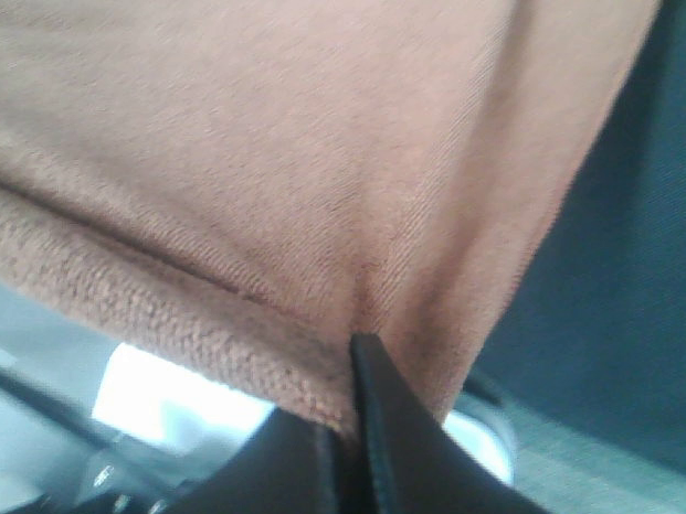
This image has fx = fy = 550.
range to the spot at (615,151)	33.1 cm
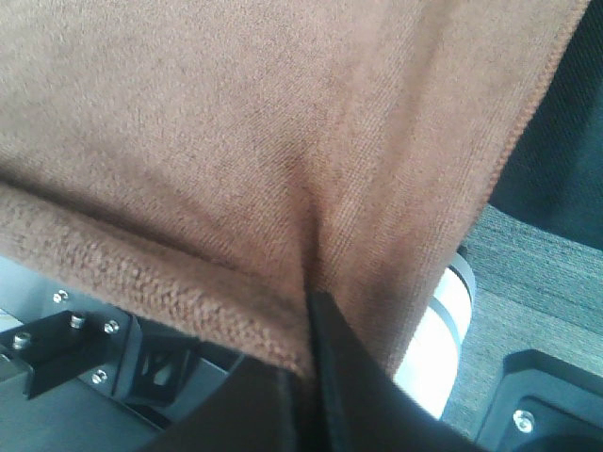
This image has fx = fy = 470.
range to the spot at (595,324)	97.4 cm
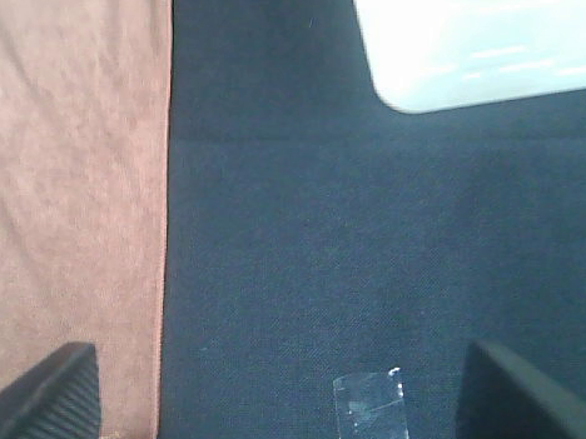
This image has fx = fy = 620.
range to the spot at (347,435)	41.2 cm
